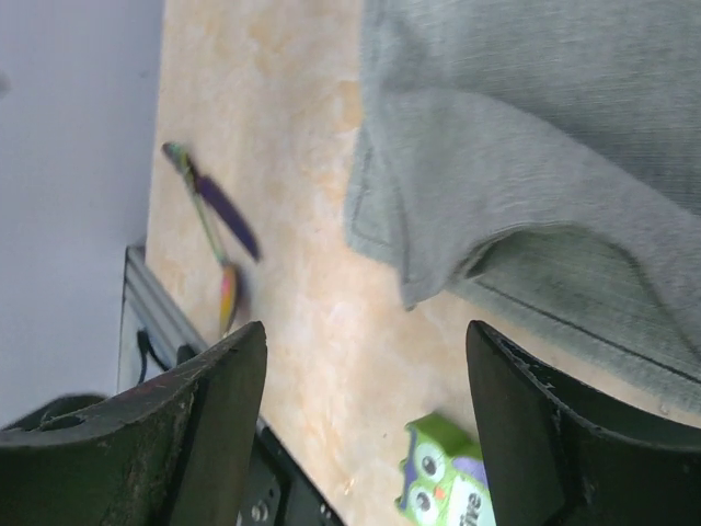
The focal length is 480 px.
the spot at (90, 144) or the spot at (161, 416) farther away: the spot at (90, 144)
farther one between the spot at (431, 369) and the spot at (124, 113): the spot at (124, 113)
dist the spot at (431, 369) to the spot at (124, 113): 0.483 metres
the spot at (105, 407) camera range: 0.086 metres
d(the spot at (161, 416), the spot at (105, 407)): 0.015 metres
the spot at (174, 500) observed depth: 0.081 metres
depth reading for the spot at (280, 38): 0.319 metres
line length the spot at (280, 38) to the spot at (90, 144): 0.327 metres
